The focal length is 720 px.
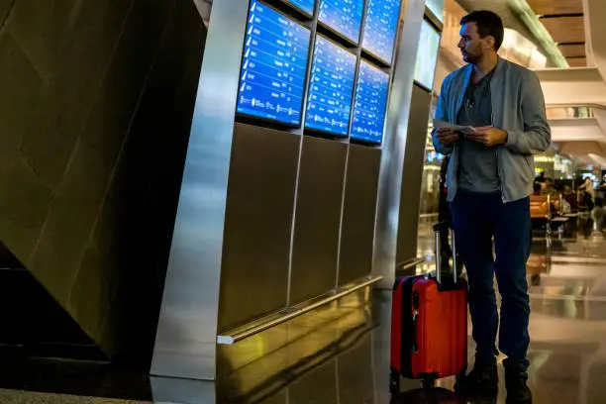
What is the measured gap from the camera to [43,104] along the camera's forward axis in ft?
12.6

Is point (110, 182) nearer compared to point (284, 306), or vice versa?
point (110, 182)

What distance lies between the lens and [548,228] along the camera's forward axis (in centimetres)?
2183

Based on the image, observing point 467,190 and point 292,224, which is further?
point 292,224

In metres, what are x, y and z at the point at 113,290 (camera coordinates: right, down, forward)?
(-1.22, 0.57, 4.63)

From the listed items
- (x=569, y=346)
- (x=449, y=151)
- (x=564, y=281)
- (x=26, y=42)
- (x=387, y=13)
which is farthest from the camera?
(x=564, y=281)

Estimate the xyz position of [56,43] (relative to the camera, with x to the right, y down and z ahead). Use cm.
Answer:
(-133, -86, 389)

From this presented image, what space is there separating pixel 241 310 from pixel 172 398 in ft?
3.04

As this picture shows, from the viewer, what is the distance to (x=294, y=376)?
447 cm

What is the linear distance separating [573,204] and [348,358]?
34.2 meters

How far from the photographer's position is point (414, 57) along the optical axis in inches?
325

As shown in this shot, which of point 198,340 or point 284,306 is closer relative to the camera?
point 198,340

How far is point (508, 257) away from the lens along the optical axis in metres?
4.12

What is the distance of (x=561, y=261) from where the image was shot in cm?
1205

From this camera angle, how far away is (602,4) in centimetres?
1499

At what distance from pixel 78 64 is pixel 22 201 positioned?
875mm

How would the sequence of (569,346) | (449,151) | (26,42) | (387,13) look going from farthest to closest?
(387,13) > (569,346) > (449,151) > (26,42)

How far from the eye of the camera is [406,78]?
27.0 feet

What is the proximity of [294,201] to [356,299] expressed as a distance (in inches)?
84.9

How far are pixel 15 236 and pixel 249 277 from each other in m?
1.57

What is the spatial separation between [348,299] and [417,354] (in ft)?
9.62

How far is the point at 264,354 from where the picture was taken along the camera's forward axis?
515 centimetres

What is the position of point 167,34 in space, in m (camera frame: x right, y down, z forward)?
(-0.93, -1.16, 4.97)
